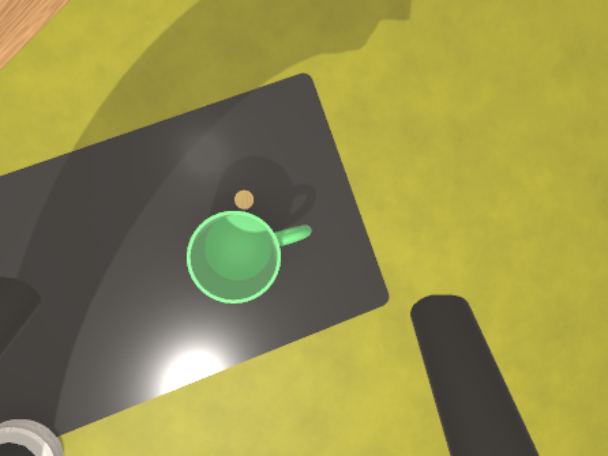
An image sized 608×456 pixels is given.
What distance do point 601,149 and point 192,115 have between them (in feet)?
1.610

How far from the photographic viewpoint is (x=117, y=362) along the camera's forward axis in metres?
0.433

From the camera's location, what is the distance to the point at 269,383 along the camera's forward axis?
456 mm

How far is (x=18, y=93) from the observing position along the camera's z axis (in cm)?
41.2

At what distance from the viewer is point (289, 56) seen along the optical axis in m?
0.447

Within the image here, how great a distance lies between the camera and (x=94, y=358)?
0.429 meters

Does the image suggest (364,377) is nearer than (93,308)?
No

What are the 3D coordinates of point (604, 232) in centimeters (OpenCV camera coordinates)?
(37.2, 0.5, 50.5)

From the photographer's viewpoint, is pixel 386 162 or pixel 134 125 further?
pixel 386 162

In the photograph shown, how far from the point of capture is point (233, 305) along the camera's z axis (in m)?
0.447

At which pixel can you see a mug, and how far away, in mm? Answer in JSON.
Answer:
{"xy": [237, 255], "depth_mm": 442}

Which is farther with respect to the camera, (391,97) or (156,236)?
(391,97)

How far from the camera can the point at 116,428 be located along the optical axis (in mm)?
436

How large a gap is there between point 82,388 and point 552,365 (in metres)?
0.554

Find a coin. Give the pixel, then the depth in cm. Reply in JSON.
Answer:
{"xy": [244, 199], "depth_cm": 44.3}

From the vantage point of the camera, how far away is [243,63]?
0.441 meters

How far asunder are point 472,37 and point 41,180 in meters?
0.506

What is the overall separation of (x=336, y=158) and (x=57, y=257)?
0.321m

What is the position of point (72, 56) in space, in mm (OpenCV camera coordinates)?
(-243, -181, 418)
